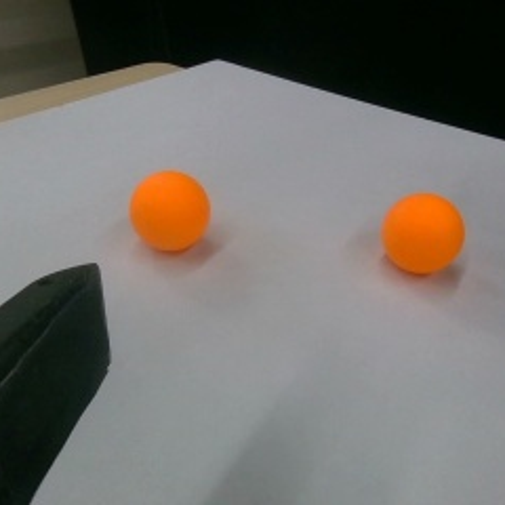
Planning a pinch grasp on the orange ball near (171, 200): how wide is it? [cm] 3.7
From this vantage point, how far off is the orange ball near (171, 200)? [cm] 21.6
